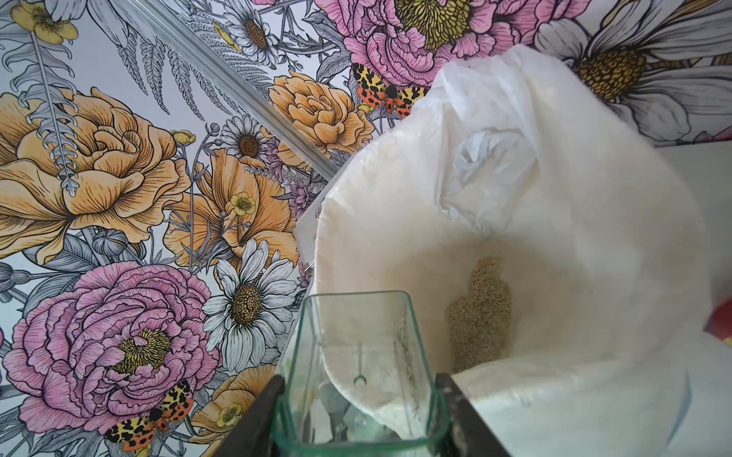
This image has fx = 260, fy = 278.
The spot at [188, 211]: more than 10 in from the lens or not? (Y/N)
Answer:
Y
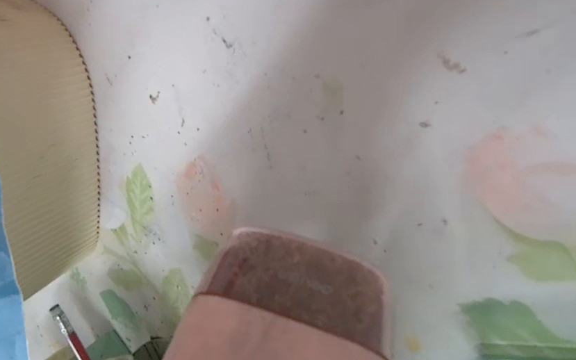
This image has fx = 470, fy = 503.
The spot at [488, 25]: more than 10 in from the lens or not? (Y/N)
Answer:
N
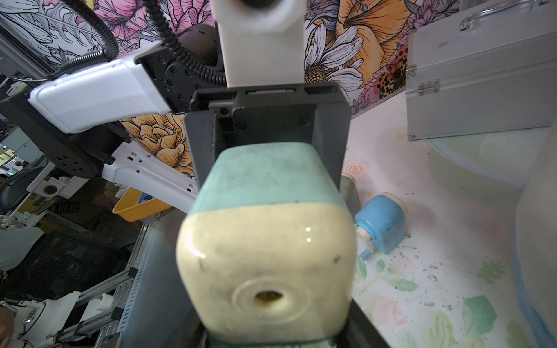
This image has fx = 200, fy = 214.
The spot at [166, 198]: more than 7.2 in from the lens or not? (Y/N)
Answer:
Y
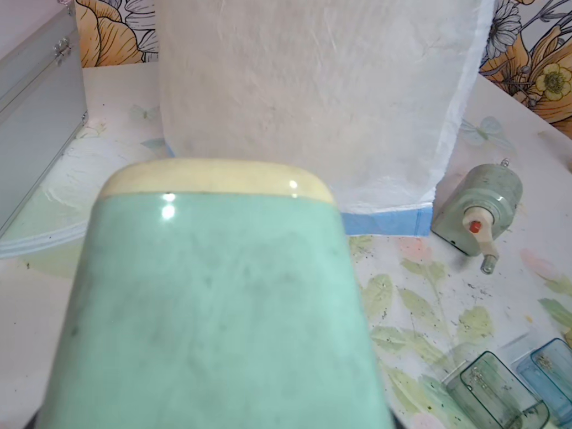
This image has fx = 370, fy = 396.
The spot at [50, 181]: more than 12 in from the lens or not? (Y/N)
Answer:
Y
